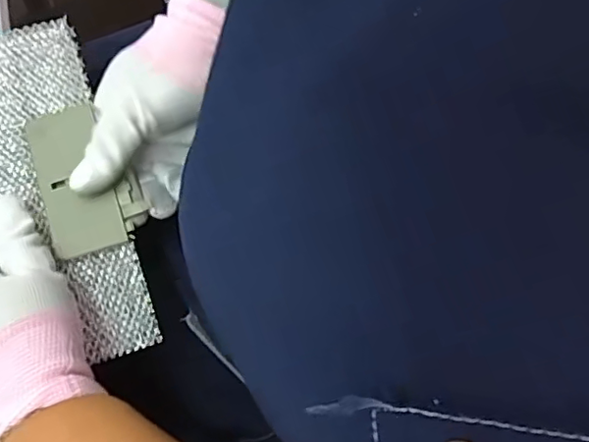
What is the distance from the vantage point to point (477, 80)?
0.493ft

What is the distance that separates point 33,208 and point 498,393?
263 millimetres

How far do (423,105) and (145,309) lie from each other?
21.2 centimetres

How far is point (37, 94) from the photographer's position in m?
0.33

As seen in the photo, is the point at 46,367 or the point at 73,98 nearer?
the point at 46,367

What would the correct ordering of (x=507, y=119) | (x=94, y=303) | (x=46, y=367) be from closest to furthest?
(x=507, y=119)
(x=46, y=367)
(x=94, y=303)

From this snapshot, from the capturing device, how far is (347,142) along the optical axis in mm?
189

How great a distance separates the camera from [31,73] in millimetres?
333

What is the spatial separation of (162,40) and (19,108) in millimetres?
98

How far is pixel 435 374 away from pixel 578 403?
0.115 ft

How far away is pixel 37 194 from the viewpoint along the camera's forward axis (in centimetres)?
32.0

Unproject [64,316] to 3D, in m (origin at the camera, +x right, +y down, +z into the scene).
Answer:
(-0.110, 0.045, 0.272)

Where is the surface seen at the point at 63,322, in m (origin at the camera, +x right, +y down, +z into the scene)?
(-0.110, 0.048, 0.269)

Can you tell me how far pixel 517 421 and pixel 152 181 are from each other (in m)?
0.25

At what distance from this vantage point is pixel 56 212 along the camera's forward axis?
31.8 cm

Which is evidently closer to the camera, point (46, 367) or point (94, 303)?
point (46, 367)

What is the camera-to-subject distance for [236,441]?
14.67 inches

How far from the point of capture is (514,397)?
14.3cm

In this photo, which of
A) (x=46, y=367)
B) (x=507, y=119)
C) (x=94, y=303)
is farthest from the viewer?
(x=94, y=303)

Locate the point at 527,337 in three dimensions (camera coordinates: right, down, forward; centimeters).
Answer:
(5.2, 2.6, 14.2)

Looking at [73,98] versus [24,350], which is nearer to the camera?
[24,350]

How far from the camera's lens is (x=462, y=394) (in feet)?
0.50

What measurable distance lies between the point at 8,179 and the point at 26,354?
11.6cm
